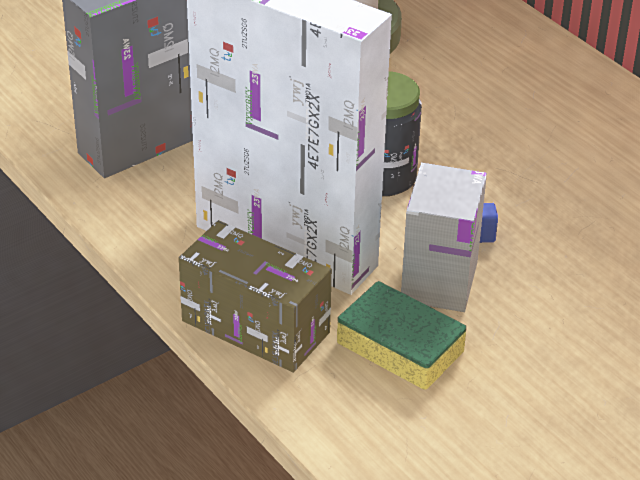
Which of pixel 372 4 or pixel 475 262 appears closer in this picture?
pixel 475 262

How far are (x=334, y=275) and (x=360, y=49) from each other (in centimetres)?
28.0

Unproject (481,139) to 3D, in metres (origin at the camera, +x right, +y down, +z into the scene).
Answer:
(0.182, -0.113, 1.834)

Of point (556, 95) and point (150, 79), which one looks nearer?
point (150, 79)

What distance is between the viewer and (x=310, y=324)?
1.542 meters

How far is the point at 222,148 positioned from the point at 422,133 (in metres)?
0.310

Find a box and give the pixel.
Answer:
[292,125]

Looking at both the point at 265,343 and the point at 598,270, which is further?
the point at 598,270

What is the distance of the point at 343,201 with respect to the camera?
5.127ft

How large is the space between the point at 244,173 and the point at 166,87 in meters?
0.187

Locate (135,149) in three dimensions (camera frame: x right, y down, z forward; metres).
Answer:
(-0.201, -0.099, 1.773)

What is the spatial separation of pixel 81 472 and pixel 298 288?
1044mm

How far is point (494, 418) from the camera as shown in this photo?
1.510 meters

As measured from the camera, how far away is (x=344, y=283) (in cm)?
162.9

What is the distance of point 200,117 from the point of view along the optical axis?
5.282 feet

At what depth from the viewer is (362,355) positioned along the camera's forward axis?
5.134 feet

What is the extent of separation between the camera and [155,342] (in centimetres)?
262.0

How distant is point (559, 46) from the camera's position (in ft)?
6.488
